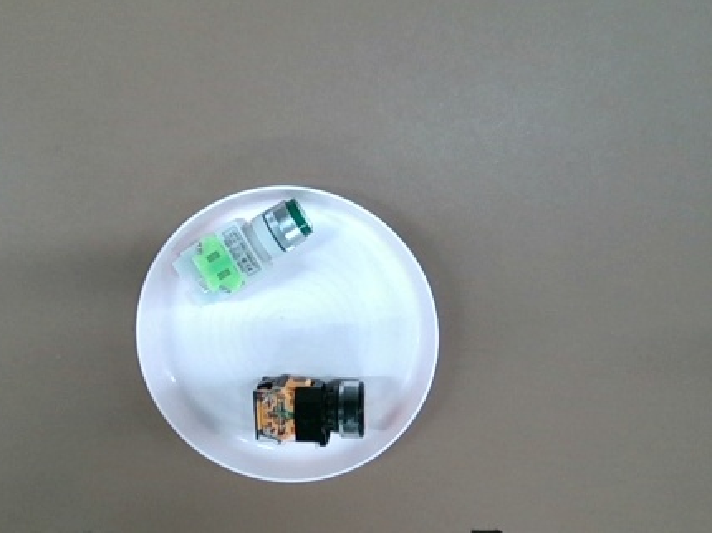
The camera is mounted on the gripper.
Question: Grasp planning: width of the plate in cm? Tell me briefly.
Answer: Best guess: 18.4 centimetres.

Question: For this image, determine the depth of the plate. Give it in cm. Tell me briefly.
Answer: Close to 40.1 centimetres.

